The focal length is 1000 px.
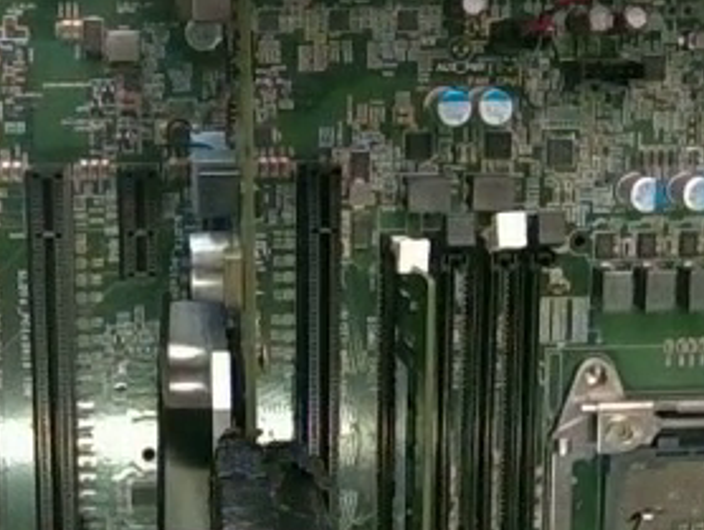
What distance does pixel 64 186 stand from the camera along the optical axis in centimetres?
21.7

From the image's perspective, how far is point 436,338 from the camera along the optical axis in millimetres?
239

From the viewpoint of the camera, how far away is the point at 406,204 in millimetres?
235

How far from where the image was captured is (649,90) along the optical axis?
9.51 inches

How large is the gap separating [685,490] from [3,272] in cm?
17.2

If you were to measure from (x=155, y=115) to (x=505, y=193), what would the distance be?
0.083 metres

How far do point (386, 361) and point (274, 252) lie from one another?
0.037 meters

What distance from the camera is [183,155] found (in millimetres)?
224

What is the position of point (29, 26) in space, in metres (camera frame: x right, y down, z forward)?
(-0.072, -0.053, 0.213)

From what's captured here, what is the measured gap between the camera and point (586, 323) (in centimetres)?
24.9

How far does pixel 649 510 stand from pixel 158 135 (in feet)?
0.492

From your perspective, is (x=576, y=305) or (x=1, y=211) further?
(x=576, y=305)

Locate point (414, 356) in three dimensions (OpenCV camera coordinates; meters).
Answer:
(0.013, 0.020, 0.234)

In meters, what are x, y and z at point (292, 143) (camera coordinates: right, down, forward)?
(-0.014, -0.028, 0.229)

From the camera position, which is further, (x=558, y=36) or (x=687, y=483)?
(x=687, y=483)

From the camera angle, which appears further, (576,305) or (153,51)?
(576,305)

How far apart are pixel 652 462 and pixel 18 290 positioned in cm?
15.7

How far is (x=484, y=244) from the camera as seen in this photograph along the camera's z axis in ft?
0.768

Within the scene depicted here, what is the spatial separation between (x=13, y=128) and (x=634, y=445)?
0.164 meters

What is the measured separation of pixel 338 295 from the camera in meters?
0.234

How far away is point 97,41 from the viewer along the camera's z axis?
0.707 ft
